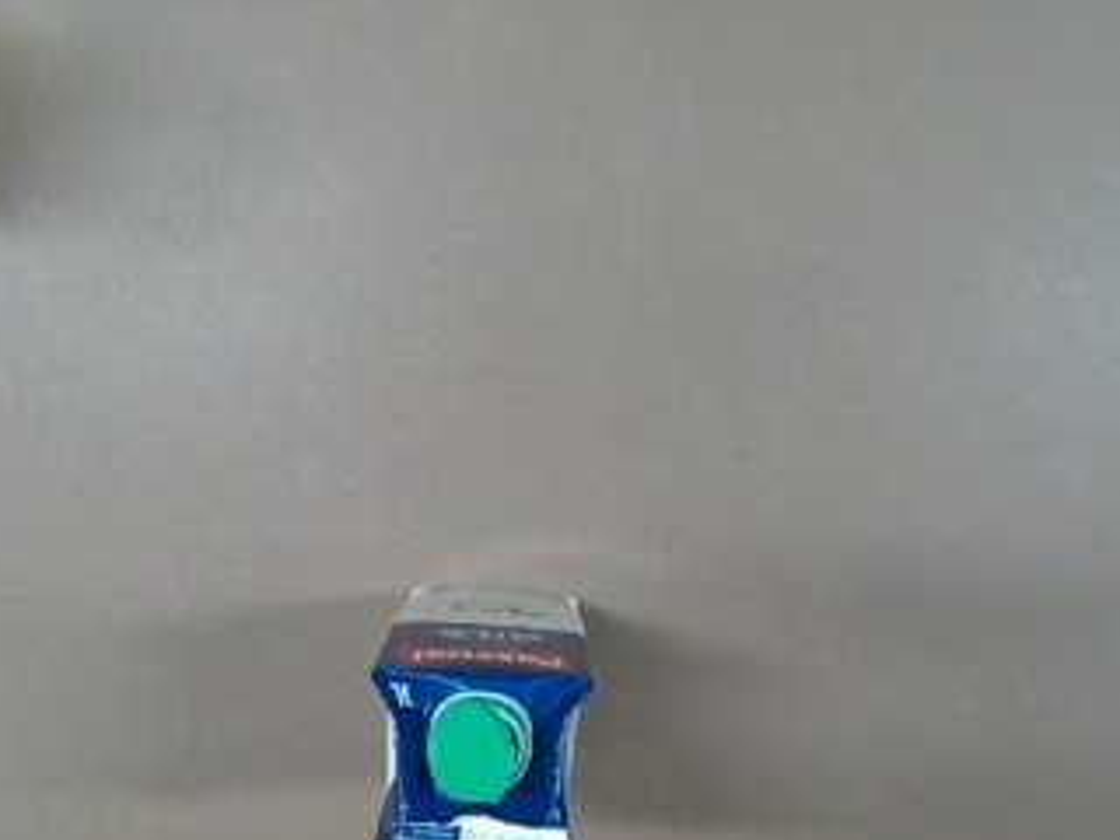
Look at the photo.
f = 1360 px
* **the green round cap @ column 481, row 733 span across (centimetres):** 3
